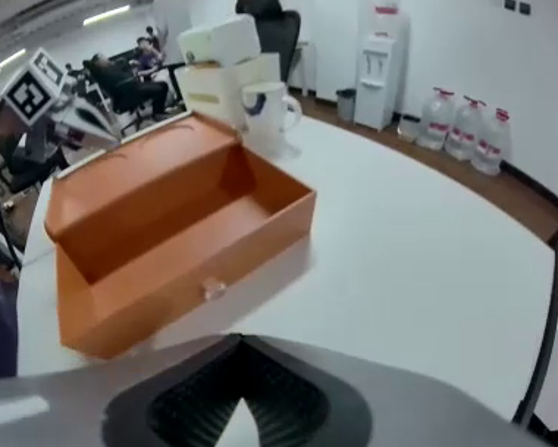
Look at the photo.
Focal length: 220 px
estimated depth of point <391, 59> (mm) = 1632
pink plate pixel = Not found
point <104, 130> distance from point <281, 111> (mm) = 291
